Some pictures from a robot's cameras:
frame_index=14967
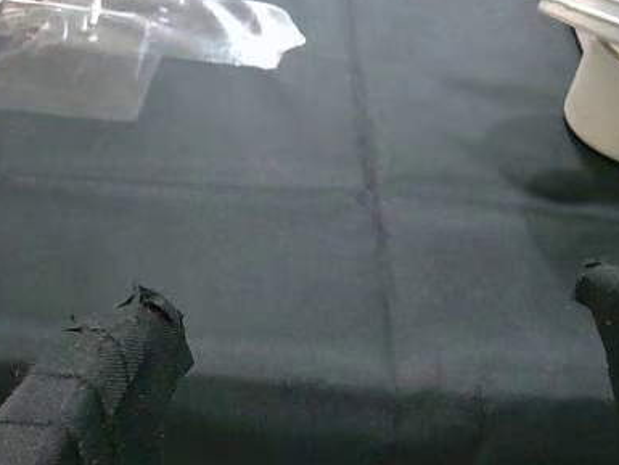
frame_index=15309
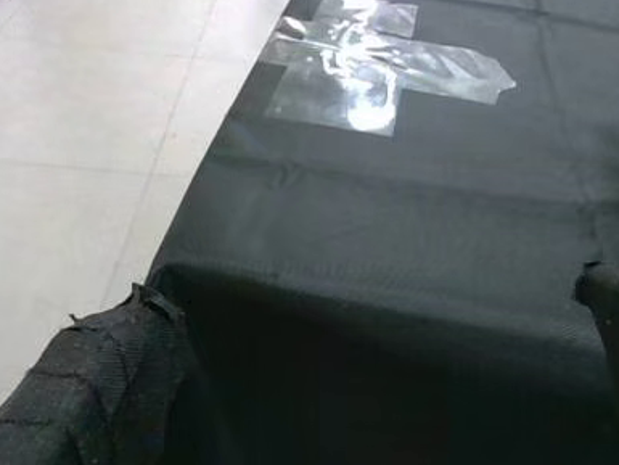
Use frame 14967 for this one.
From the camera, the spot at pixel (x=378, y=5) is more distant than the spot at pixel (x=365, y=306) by 0.135 meters.
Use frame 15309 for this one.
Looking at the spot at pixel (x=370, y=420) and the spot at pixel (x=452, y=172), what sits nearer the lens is the spot at pixel (x=370, y=420).
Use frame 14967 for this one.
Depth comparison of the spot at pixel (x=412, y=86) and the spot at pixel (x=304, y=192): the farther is the spot at pixel (x=412, y=86).
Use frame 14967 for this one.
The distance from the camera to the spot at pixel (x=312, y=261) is 0.201 meters.
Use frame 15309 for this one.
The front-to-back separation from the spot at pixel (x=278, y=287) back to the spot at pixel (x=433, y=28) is 0.164 meters.
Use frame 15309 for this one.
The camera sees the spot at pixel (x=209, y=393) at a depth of 0.232 meters.
